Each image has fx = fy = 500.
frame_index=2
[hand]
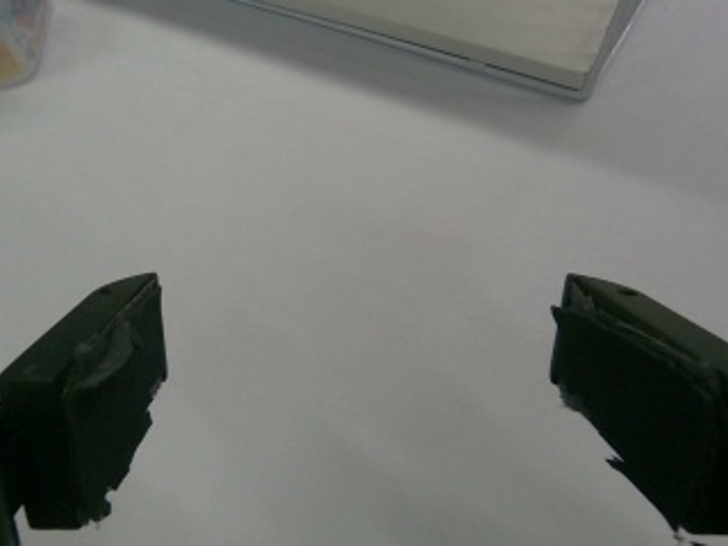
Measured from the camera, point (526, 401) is 17.3cm away.
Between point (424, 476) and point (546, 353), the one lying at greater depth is point (546, 353).
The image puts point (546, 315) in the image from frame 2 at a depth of 19.1cm.
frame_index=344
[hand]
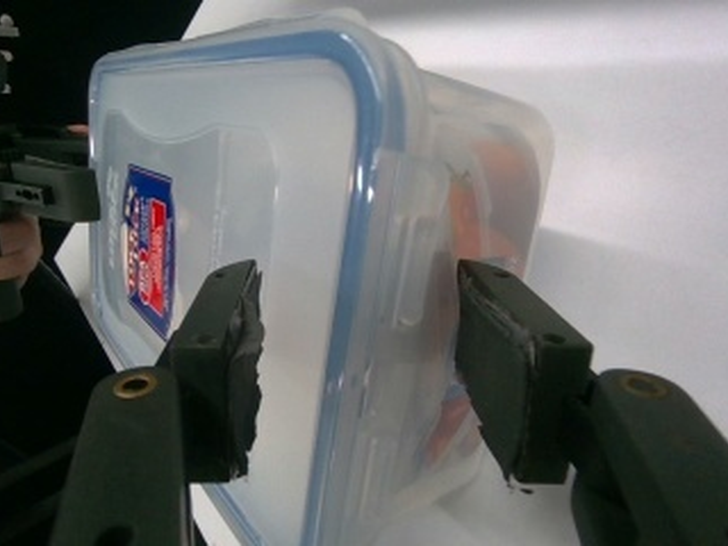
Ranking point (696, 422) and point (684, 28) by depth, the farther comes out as point (684, 28).
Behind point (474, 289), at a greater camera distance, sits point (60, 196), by 10.4cm.
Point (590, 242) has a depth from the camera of 15.6cm.
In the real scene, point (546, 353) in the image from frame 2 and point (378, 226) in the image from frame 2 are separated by 8.3cm, point to point.
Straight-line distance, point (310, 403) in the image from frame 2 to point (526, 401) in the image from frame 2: 7.4cm.
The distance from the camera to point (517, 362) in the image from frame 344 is 7.7cm.
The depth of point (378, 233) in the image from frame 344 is 8.4cm.
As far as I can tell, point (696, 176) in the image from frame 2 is 23.1cm from the camera.
